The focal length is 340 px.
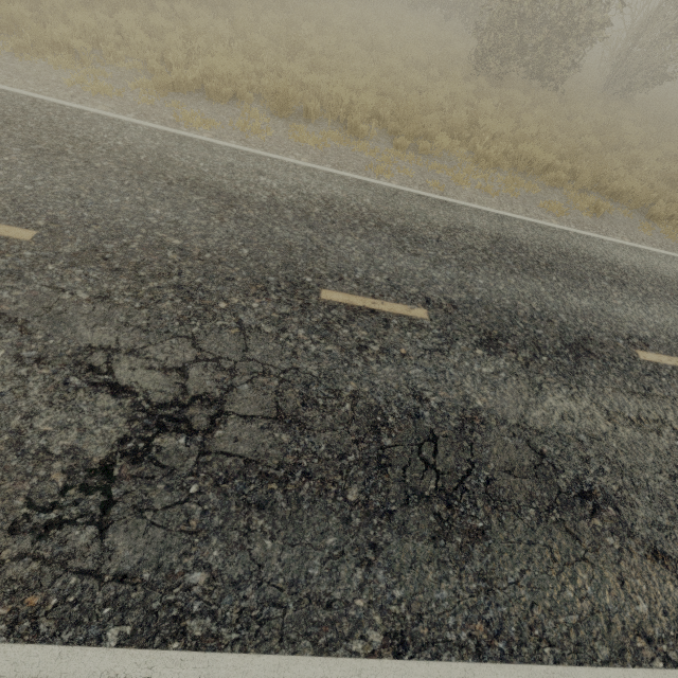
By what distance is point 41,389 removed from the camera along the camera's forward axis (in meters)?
3.07

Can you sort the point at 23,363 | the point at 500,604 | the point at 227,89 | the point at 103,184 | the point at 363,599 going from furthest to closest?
the point at 227,89, the point at 103,184, the point at 23,363, the point at 500,604, the point at 363,599

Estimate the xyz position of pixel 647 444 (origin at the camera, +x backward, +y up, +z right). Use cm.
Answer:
(-424, -132, 386)

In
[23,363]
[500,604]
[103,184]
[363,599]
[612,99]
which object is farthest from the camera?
[612,99]

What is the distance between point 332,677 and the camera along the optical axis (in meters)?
2.44

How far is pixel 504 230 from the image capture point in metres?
6.82

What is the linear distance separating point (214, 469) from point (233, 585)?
0.89 metres

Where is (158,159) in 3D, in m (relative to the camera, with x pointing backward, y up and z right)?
(-5.62, 2.98, -2.99)

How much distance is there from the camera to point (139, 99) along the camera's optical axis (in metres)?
7.16

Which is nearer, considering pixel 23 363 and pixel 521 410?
pixel 23 363

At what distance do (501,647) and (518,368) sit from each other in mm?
2955

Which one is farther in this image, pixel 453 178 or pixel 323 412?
pixel 453 178

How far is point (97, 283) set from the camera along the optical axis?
3.84 meters

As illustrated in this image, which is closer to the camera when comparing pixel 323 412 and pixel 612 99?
pixel 323 412

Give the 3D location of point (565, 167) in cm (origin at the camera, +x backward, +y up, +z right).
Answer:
(-966, 488, 645)

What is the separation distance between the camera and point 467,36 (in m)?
18.1

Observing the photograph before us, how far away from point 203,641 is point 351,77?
41.5 feet

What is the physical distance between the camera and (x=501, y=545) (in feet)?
10.4

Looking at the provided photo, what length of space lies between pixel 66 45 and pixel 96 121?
3634 millimetres

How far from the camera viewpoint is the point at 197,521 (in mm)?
2770

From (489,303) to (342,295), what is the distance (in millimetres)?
2342

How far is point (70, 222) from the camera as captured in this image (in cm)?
429

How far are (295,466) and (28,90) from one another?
28.1 ft
